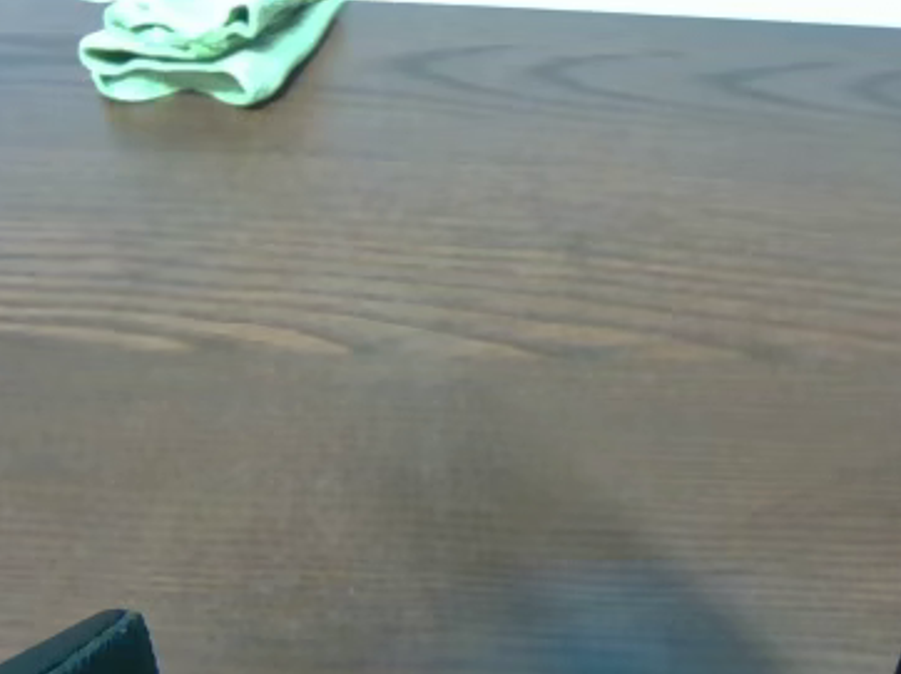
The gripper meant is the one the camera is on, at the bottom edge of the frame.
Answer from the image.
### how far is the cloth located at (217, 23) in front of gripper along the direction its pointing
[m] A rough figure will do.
Roughly 0.40m

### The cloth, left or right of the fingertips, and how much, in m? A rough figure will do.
Left 0.16m

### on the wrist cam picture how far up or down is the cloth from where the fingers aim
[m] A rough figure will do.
Up 0.05m

